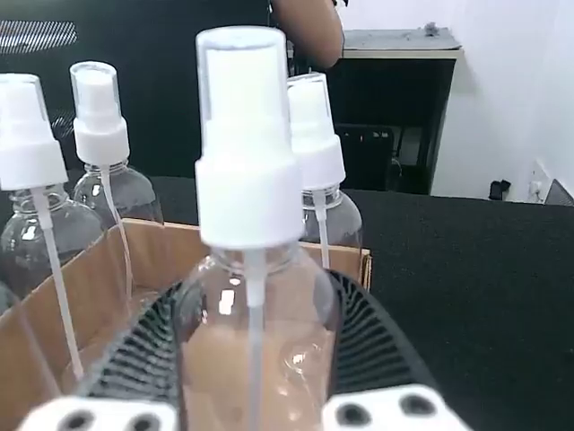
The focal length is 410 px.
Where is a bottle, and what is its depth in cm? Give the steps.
Position in the image: (332, 215)
Edges: (315, 72), (333, 244)
Apparent size = √((333 - 315)² + (244 - 72)²) = 173 px
True size ≈ 7.1 cm
Distance = focal length × true size / apparent size = 410 × 7.1 / 173 = 16.8 cm
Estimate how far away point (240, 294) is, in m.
0.102
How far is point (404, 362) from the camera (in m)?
0.088
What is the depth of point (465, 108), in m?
1.551
